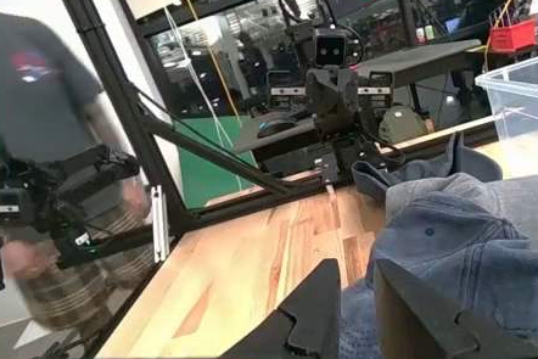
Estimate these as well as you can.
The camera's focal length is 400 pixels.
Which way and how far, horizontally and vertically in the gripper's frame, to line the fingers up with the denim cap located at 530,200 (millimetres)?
202 mm to the right, then 83 mm down
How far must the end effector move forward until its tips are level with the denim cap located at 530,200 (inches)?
11.4 in
